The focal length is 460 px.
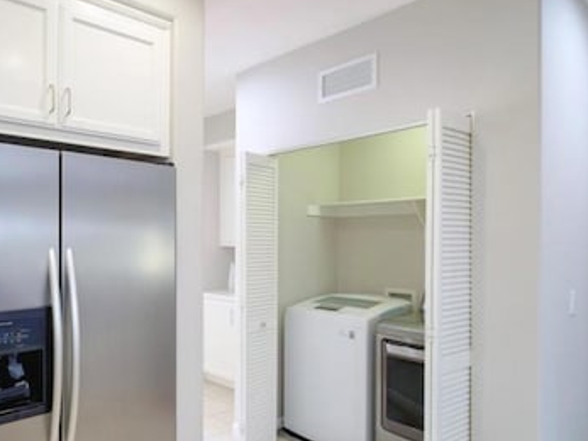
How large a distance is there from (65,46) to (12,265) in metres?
0.84

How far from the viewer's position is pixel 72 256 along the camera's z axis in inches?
60.2

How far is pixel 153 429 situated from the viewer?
178 centimetres

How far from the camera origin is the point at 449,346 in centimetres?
232

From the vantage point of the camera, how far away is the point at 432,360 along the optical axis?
7.39 ft

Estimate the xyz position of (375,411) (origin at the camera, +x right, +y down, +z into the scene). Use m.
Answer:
(0.50, 1.25, 3.11)

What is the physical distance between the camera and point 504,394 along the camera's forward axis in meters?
2.34

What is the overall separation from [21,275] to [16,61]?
76cm

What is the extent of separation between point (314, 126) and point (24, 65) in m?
1.97

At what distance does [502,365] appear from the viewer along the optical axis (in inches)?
92.8

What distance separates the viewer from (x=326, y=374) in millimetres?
3247

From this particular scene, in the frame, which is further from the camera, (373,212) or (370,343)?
(373,212)

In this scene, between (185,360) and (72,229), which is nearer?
(72,229)

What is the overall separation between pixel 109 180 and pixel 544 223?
6.34 ft

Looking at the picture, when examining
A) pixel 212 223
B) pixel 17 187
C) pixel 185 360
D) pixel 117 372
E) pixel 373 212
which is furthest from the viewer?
pixel 212 223

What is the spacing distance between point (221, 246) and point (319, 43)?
263 cm

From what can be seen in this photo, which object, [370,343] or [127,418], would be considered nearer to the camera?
[127,418]

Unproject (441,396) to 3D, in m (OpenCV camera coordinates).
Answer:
(0.65, 0.82, 2.26)

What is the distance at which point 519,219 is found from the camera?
2338 mm

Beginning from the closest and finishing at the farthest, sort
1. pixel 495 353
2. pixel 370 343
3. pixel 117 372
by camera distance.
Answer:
pixel 117 372 < pixel 495 353 < pixel 370 343

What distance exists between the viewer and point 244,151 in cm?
332

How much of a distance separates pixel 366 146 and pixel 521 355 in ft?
6.95

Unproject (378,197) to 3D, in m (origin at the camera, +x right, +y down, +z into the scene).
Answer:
(0.64, -0.18, 3.88)
